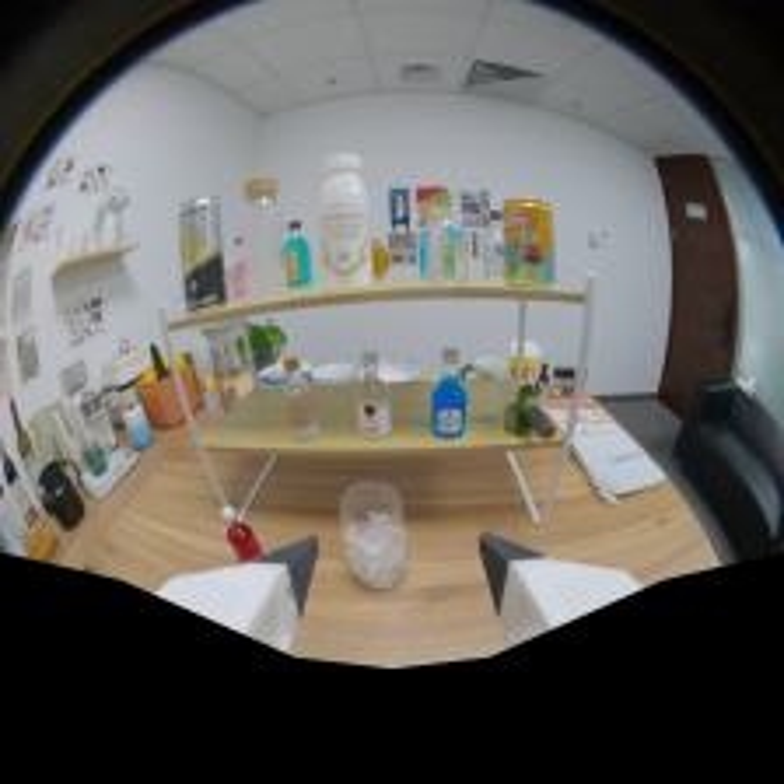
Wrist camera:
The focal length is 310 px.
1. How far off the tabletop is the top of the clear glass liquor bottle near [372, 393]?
25.4 cm.
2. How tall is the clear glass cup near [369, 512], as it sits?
13.0 cm.
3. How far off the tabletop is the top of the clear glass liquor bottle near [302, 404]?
24.8 cm.
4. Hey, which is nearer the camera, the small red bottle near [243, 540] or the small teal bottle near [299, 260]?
The small red bottle.
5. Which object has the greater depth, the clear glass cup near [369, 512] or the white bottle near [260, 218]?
The clear glass cup.
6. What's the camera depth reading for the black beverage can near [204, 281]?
28.1 cm.
